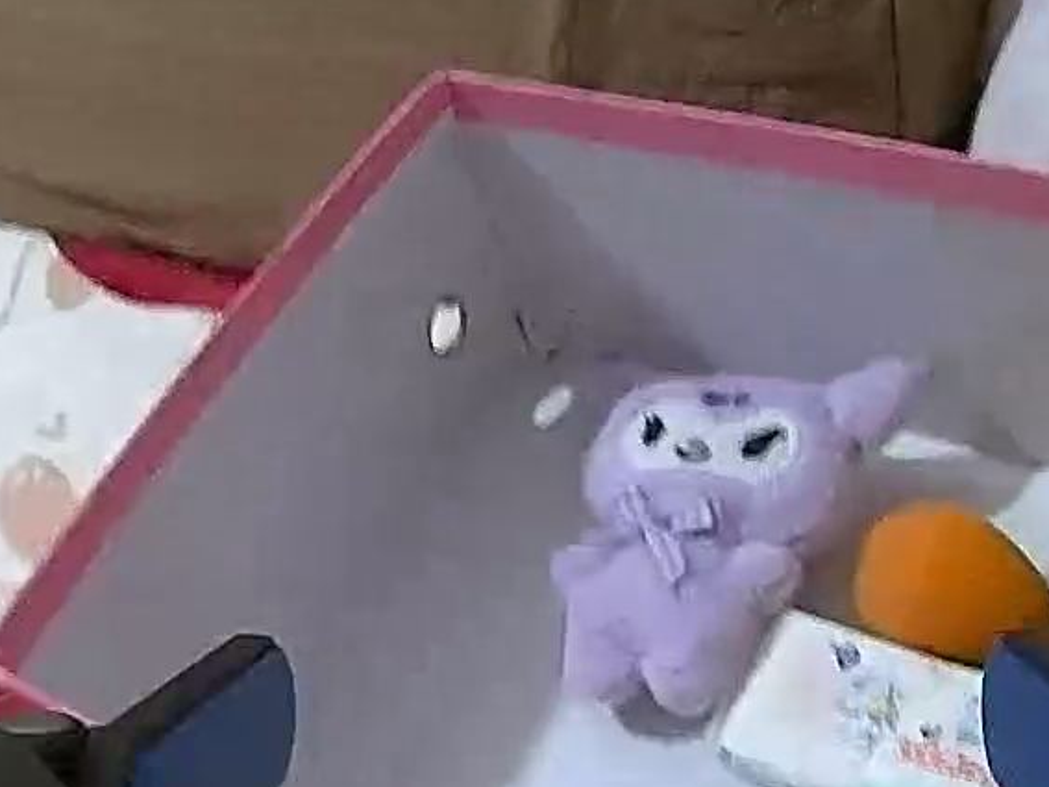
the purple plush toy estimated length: 3.8 in
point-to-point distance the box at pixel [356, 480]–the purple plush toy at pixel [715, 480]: 4.1 in
